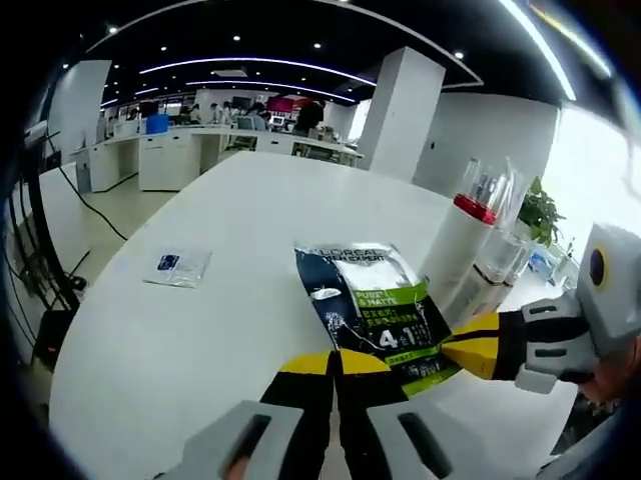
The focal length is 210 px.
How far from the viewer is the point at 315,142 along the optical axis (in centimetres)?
220.4

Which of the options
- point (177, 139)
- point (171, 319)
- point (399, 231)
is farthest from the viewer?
point (177, 139)

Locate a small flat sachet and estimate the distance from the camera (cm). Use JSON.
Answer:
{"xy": [176, 268], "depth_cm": 17.2}

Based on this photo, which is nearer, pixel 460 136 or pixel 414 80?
pixel 414 80

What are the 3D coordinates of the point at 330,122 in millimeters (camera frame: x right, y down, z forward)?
(4, -3409, 4777)

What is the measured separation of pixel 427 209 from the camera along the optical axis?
2.057 feet

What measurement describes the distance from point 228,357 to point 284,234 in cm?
18.3

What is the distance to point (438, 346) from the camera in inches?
4.94

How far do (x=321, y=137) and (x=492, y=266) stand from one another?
10.291 feet

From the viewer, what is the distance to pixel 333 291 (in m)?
0.146

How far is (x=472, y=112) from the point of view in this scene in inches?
82.42

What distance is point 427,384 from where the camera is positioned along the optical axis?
0.109 metres

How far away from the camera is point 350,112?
4.680 meters

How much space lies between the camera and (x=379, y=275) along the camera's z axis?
0.544ft

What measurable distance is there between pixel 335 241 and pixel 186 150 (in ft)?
7.673

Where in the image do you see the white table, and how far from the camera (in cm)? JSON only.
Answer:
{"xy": [200, 350], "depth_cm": 11.8}

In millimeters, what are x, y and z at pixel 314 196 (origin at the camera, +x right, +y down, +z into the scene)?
(-32, -120, 440)

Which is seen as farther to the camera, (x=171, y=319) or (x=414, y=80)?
(x=414, y=80)

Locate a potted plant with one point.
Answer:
(539, 213)

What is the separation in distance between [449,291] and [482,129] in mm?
3249
